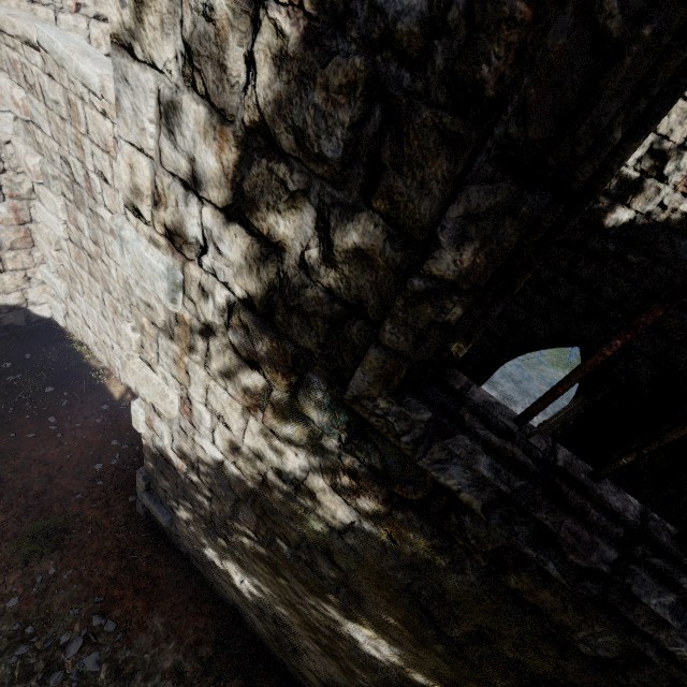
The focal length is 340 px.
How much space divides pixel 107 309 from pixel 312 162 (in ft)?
21.3

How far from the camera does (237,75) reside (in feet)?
4.45

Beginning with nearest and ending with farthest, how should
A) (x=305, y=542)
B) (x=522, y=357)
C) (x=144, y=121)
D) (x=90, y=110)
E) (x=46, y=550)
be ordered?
(x=144, y=121) → (x=305, y=542) → (x=90, y=110) → (x=46, y=550) → (x=522, y=357)

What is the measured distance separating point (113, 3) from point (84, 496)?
6.72 meters

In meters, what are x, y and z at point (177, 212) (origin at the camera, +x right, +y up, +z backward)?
(-0.93, 0.74, -1.92)

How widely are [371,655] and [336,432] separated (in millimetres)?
2478

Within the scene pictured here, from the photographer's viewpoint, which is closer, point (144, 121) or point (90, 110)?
point (144, 121)

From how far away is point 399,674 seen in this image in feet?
9.29

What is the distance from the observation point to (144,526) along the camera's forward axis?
5.68m

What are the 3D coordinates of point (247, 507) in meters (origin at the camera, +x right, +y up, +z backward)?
(-0.88, -1.51, -3.16)

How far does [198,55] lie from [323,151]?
72 cm

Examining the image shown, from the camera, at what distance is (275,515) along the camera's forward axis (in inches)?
114

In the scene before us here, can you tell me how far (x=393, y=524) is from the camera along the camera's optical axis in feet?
6.66

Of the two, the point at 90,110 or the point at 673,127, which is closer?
the point at 90,110

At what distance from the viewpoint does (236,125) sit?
146 cm

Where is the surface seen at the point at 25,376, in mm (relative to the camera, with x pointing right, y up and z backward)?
(-6363, -655, -6867)

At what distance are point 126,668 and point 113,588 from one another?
3.26ft

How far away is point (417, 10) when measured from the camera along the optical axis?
3.15ft

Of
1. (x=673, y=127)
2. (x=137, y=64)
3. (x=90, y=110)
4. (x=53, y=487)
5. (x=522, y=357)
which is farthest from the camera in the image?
(x=522, y=357)

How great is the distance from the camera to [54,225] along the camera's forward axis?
5777mm

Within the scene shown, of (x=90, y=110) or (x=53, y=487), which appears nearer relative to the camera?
(x=90, y=110)

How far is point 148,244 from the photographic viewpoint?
2.20 metres

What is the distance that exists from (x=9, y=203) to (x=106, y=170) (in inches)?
131
